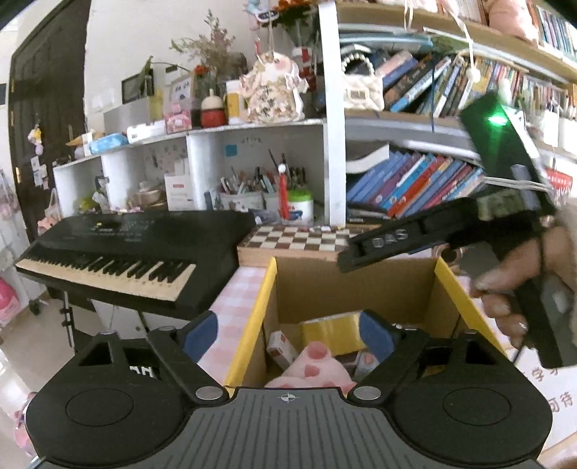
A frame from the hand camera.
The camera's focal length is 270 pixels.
Q1. Estimate the distance between the camera and point column 482, row 236.
Options: 13.1 cm | 3.6 cm | 6.9 cm
A1. 13.1 cm

Q2. From point column 261, row 337, how far is point column 343, row 292?
Options: 7.0 cm | 31.4 cm | 3.3 cm | 14.8 cm
A2. 14.8 cm

Q3. Does point column 343, row 292 fall at a range of less than 23 cm from the camera?
Options: No | Yes
A3. No

Q4. How far away does point column 152, row 224 sit from the point where this was shot?
Options: 118.3 cm | 70.4 cm
A4. 70.4 cm

Q5. Determine the distance from point column 152, row 224 to point column 228, row 243.
Options: 12.8 cm | 28.8 cm | 19.2 cm
A5. 28.8 cm

Q6. Guess how far point column 228, row 243 is from the lens.
Options: 20.4 cm | 59.3 cm | 34.8 cm | 12.0 cm
A6. 59.3 cm

